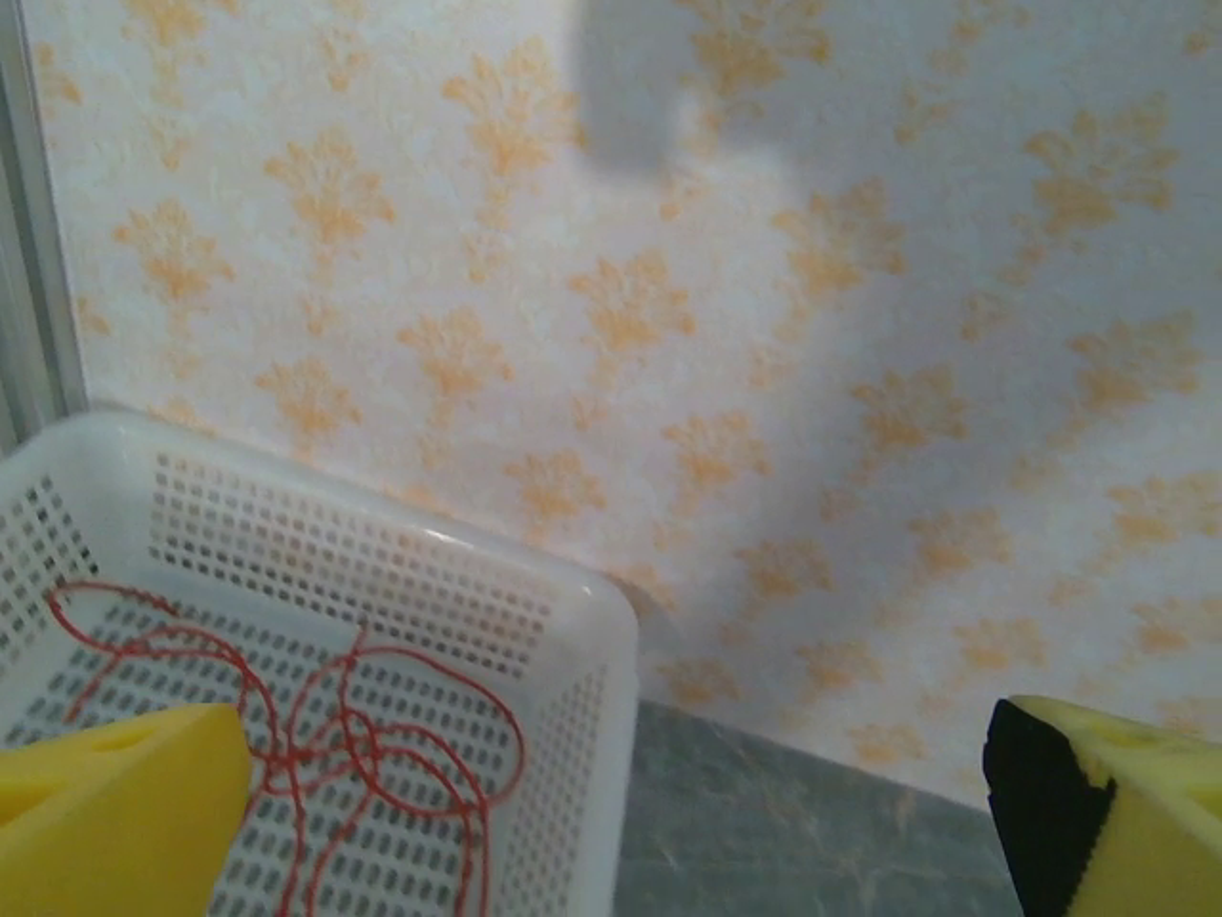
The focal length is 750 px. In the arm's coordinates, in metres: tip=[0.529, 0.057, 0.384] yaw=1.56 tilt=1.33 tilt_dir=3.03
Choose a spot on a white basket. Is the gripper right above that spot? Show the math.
White basket: at (277, 554)
Spot straight below the gripper: below the image
Offset right in the image ≈ -0.102 m
Offset up in the image ≈ 0.260 m
Image right, in the arm's axes = (cos(yaw), sin(yaw)) = (cos(1.56), sin(1.56)) = (0.011, 1.000)
Image up, in the arm's axes = (-sin(yaw), cos(yaw)) = (-1.000, 0.011)
Move = offset right × image right + offset up × image up = -0.102 × (0.011, 1.000) + 0.260 × (-1.000, 0.011) = (-0.261, -0.099) m
Target = tip + move = (0.529, 0.057) + (-0.261, -0.099) = (0.268, -0.042) m
Distance to move = √((-0.261)² + (-0.099)²) = 0.279 m
Lined up (within 0.02 m)? 0.279 ≥ 0.02, so no
